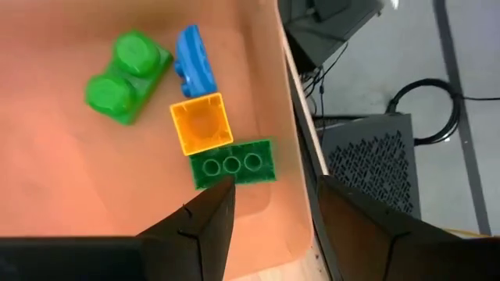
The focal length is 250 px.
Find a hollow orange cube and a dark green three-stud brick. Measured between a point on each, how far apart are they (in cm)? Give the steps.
Hollow orange cube: pixel (201, 123), depth ≈ 17.9 cm
Dark green three-stud brick: pixel (233, 163), depth ≈ 19.5 cm
Offset across the image ≈ 3.6 cm
Depth offset = 19.5 − 17.9 = 1.6 cm
Total distance = √(offset across the image² + depth offset²) = √(3.6² + 1.6²) = 3.9 cm
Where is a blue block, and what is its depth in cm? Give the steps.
Position in the image: (195, 60)
Edge pixels: (175, 66), (206, 57)
Apparent span = √((206 − 175)² + (66 − 57)²) = 32 px
True span ≈ 2.2 cm
Distance = focal length × true span ÷ apparent span = 250 × 2.2 ÷ 32 = 17.2 cm
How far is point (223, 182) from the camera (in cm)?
9.5
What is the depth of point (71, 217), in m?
0.196
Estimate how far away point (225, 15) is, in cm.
18.8
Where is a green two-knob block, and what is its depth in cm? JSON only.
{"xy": [124, 76], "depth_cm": 16.8}
